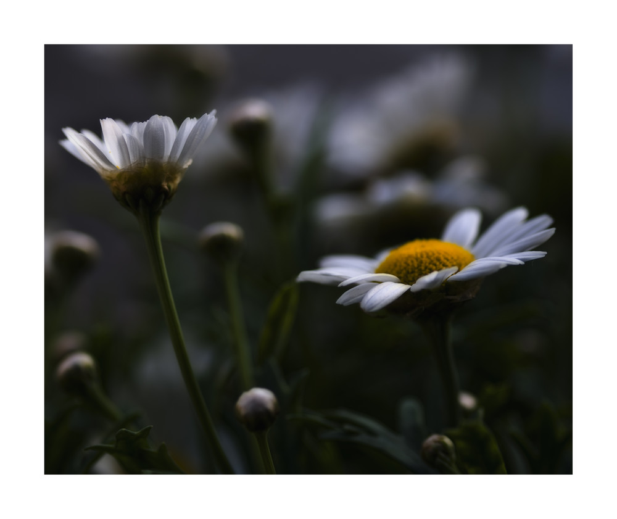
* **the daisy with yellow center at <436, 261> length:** 40 millimetres.
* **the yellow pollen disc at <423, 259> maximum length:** 15 millimetres.
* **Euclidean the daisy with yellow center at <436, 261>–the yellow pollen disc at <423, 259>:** 2 millimetres.
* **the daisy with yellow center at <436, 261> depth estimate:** 147 millimetres.
